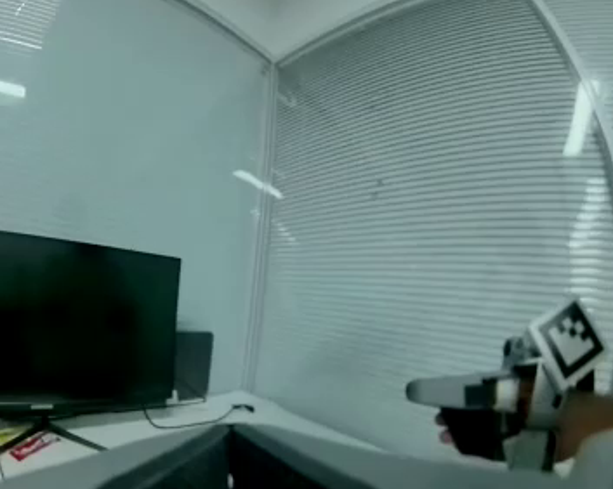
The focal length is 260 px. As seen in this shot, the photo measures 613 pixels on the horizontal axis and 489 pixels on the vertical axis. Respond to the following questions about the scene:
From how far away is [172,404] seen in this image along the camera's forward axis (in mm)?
613

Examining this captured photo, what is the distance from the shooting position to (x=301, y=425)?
67.3cm

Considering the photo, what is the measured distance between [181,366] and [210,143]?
780 millimetres

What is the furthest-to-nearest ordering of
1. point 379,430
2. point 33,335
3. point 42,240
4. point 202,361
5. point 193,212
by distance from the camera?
point 193,212 → point 202,361 → point 379,430 → point 42,240 → point 33,335

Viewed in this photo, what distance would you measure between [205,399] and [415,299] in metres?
0.725

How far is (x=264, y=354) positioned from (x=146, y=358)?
543 mm

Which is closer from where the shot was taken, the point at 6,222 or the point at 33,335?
the point at 33,335

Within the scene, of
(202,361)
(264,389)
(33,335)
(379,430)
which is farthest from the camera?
(264,389)

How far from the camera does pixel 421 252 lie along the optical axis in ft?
2.462

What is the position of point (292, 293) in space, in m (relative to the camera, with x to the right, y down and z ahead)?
(-0.045, 0.175, 0.940)

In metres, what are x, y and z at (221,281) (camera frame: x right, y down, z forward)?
(-0.293, 0.127, 0.881)

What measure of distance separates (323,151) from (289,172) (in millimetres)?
159

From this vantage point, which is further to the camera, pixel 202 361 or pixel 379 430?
pixel 202 361

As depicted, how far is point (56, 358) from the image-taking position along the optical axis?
1.001 feet

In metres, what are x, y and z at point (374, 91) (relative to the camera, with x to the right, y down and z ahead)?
(0.260, -0.541, 0.934)

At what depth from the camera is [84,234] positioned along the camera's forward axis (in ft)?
1.667

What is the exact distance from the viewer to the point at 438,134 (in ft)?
2.592

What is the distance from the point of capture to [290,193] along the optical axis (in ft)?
3.432

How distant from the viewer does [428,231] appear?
0.753 m

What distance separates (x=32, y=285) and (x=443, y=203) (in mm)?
984

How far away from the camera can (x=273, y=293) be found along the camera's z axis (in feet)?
3.239

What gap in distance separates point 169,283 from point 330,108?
0.882 meters
